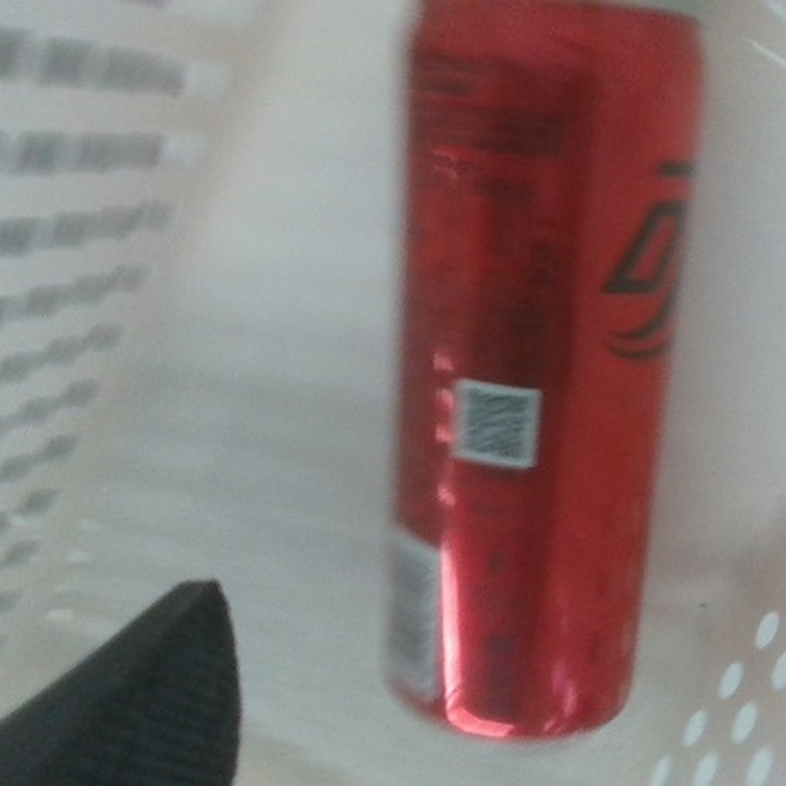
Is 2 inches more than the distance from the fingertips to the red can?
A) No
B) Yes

A

